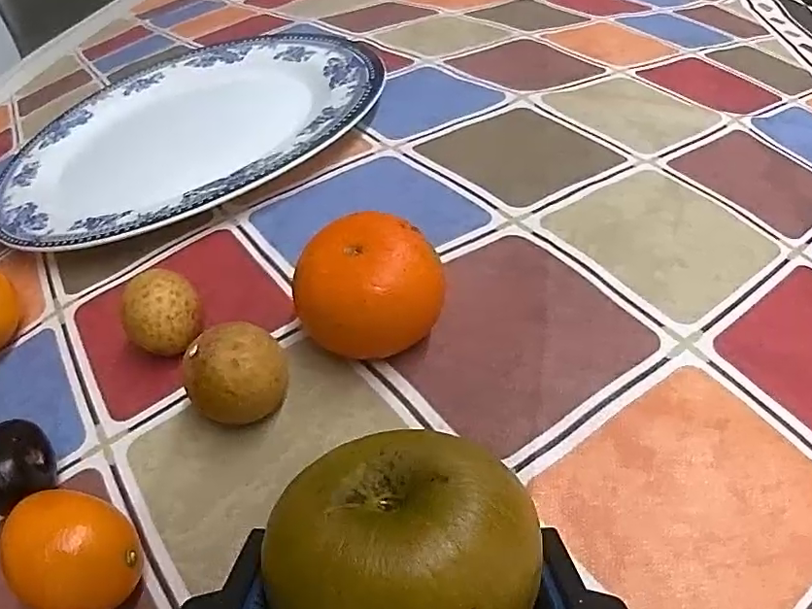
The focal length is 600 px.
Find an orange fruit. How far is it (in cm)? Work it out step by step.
Position in the image: (369, 286)
Endpoints: (301, 319), (434, 252)
Size in the image = √((434 − 301)² + (319 − 252)²) = 149 px
True size ≈ 3.8 cm
Distance = focal length × true size ÷ size in the image = 600 × 3.8 ÷ 149 = 15.3 cm
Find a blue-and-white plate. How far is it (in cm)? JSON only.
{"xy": [201, 127], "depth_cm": 27.7}
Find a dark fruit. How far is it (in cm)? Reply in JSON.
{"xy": [13, 465], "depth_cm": 13.2}
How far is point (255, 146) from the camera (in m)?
0.25
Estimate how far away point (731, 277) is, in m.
0.18
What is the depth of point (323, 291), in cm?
14.8
